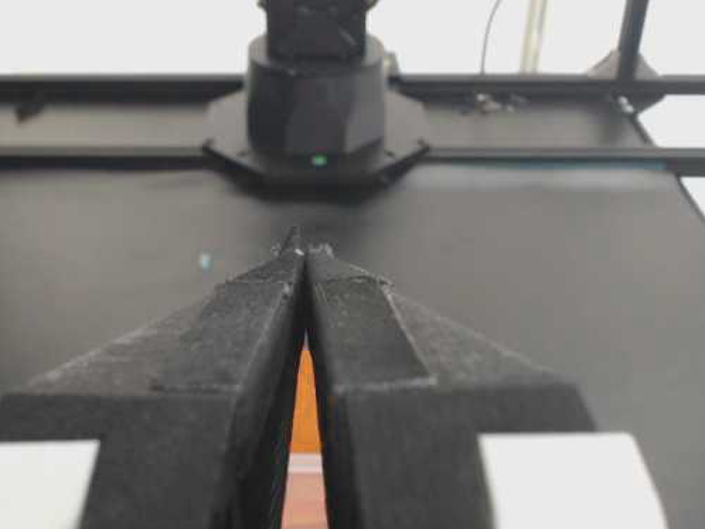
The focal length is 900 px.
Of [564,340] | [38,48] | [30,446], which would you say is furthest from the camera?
[38,48]

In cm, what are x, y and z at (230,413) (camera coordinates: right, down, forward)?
(-1.2, 1.5, 9.0)

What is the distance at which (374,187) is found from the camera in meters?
0.790

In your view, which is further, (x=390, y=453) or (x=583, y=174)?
(x=583, y=174)

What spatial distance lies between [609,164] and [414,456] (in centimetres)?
80.3

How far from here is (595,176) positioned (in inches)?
32.69

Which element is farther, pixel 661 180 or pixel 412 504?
pixel 661 180

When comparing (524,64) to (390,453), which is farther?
(524,64)

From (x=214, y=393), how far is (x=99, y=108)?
89.4 centimetres

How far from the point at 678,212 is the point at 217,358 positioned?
733 millimetres

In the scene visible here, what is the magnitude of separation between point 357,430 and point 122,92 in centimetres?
92.6

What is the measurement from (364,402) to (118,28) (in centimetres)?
114.3

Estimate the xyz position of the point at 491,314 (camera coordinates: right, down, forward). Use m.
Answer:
(0.098, 0.035, 0.637)

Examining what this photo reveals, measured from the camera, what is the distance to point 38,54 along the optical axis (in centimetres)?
116.4

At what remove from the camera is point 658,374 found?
58.9 cm

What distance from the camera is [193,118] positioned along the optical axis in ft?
3.000

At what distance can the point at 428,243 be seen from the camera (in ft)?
2.352

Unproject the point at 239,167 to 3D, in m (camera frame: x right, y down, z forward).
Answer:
(-0.099, -0.085, 0.788)

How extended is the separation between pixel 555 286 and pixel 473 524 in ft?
1.986

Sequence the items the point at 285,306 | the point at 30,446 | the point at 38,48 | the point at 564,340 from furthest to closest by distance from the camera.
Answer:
the point at 38,48 > the point at 564,340 > the point at 285,306 > the point at 30,446

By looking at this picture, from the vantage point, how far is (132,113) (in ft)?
3.027

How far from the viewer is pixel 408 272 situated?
68.0 centimetres

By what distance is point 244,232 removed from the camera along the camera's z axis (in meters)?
0.724
